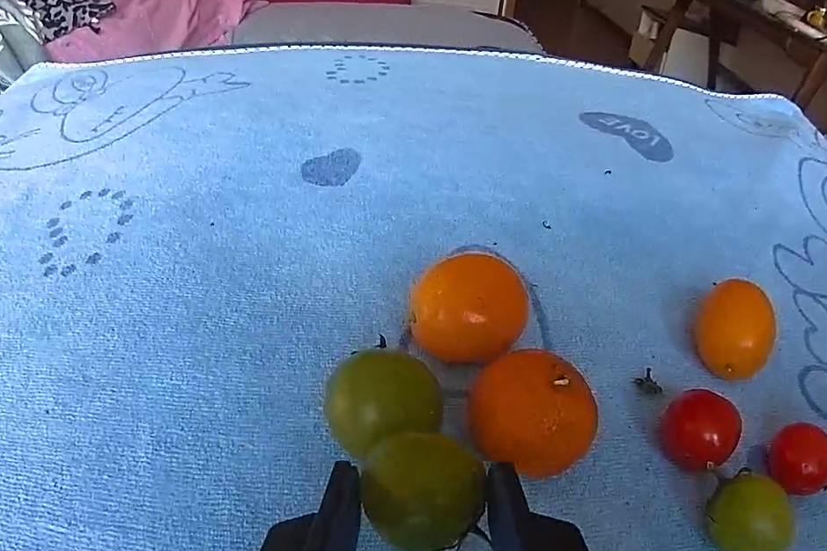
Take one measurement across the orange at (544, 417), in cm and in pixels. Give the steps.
Physical size ≈ 3.8 cm
Edges: (472, 386), (593, 438)
Size in pixels = √((593 - 472)² + (438 - 386)²) = 132 px
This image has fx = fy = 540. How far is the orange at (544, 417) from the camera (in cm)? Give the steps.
Distance from the camera = focal length · physical size / size in pixels = 540 · 3.8 / 132 = 15.5 cm
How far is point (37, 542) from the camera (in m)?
0.123
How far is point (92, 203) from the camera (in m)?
0.233
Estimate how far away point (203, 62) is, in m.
0.373
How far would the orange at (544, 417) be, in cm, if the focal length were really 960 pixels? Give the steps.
Distance from the camera = focal length · physical size / size in pixels = 960 · 3.8 / 132 = 27.6 cm
